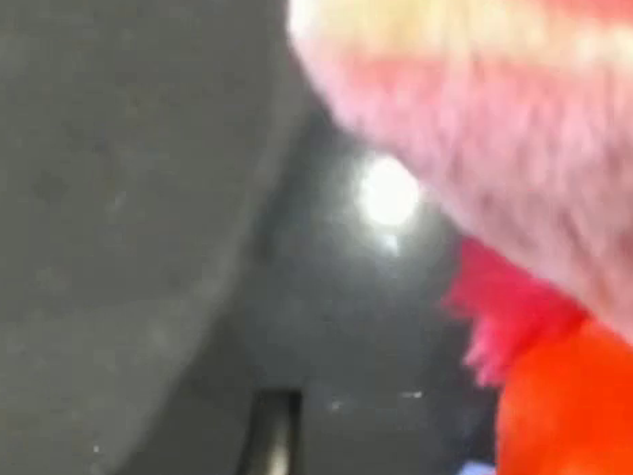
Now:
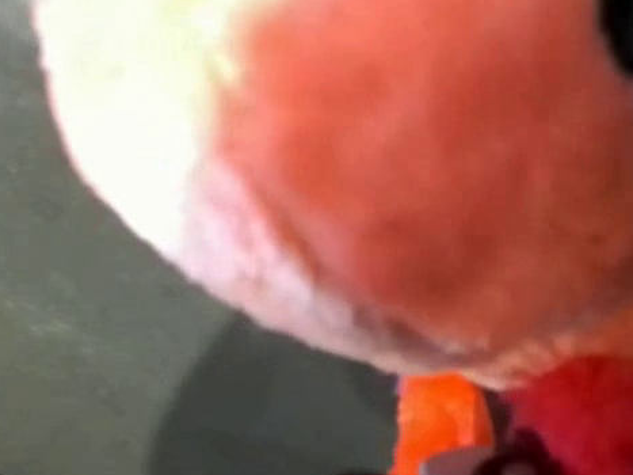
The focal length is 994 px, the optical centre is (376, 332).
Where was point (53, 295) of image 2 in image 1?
[42, 296]
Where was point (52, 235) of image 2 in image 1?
[54, 221]
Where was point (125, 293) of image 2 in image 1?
[129, 286]
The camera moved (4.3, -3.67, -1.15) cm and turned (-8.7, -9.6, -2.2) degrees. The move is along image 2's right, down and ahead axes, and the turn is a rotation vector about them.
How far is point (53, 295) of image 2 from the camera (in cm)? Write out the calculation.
Same point in image 1: (42, 296)
Lens distortion: small
Corrected for the turn = (42, 296) rotated by (8.7, 9.6, 2.2) degrees = (220, 138)
Shift in x = 220 - 53 = 167 px
Pixels from centre = 220 - 376 = -156 px
Depth = (focal length × move right - pixels from centre × move ahead) / shift = (994 × 4.3 - (-156) × (-1.15)) / 167 = (4274.2 - 179.4) / 167 = 4094.8 / 167 = 24.5 cm
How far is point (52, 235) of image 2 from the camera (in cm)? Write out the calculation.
Same point in image 1: (54, 221)
Lens distortion: small
Corrected for the turn = (54, 221) rotated by (8.7, 9.6, 2.2) degrees = (231, 62)
Shift in x = 231 - 52 = 179 px
Pixels from centre = 231 - 376 = -145 px
Depth = (focal length × move right - pixels from centre × move ahead) / shift = (994 × 4.3 - (-145) × (-1.15)) / 179 = (4274.2 - 166.75) / 179 = 4107.45 / 179 = 22.9 cm
